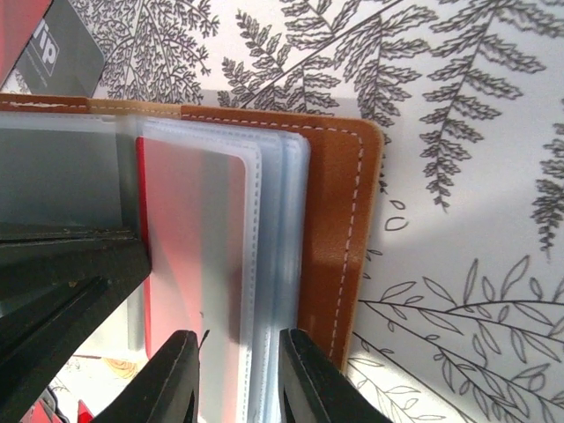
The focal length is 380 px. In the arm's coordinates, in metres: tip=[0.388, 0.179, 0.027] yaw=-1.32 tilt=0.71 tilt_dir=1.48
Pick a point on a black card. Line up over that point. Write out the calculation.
Black card: pixel (62, 59)
Spot straight below the gripper: (250, 344)
Error right in the picture ≈ -0.106 m
Error up in the picture ≈ 0.084 m
Picture right, in the arm's axes = (cos(yaw), sin(yaw)) = (cos(-1.32), sin(-1.32)) = (0.248, -0.969)
Picture up, in the arm's axes = (-sin(yaw), cos(yaw)) = (0.969, 0.248)
Move = error right × picture right + error up × picture up = -0.106 × (0.248, -0.969) + 0.084 × (0.969, 0.248) = (0.055, 0.124) m
Goal = tip + move = (0.388, 0.179) + (0.055, 0.124) = (0.443, 0.303) m
Distance to move = √(0.055² + 0.124²) = 0.136 m
Lined up before the move (within 0.02 m)? 0.136 ≥ 0.02, so no
